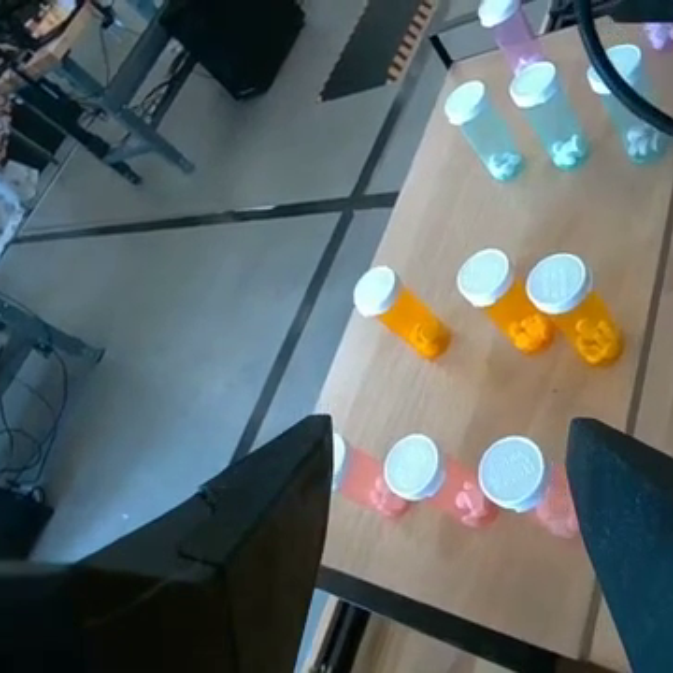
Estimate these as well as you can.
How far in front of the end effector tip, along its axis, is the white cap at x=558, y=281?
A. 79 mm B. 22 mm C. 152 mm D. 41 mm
C.
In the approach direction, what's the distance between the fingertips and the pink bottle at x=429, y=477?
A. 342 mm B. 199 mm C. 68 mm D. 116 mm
D.
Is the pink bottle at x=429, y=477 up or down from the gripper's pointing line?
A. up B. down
B.
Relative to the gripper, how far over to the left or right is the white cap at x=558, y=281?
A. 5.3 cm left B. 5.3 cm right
B.
